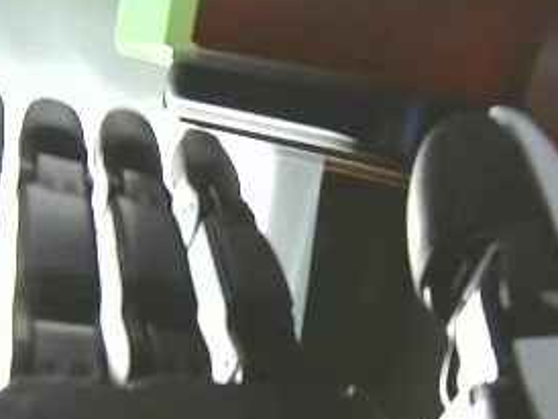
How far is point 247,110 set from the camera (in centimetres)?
19.4

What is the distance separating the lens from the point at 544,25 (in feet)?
0.59

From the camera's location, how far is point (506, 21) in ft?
0.59

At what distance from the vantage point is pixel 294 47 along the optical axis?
219 mm

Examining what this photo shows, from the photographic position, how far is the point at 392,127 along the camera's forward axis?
174 millimetres

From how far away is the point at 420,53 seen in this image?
19.3 cm

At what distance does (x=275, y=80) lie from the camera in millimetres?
190

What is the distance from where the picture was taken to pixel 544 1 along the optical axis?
7.03 inches

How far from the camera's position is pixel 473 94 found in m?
0.18
